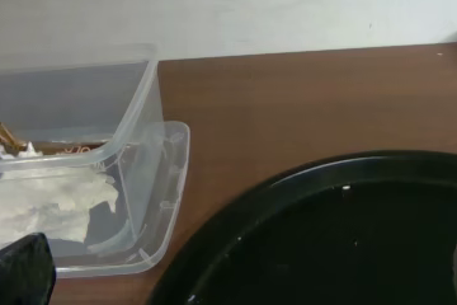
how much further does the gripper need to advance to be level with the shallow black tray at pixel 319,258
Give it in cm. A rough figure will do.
15 cm more.
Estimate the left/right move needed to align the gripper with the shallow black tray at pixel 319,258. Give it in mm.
46 mm to the right or so.
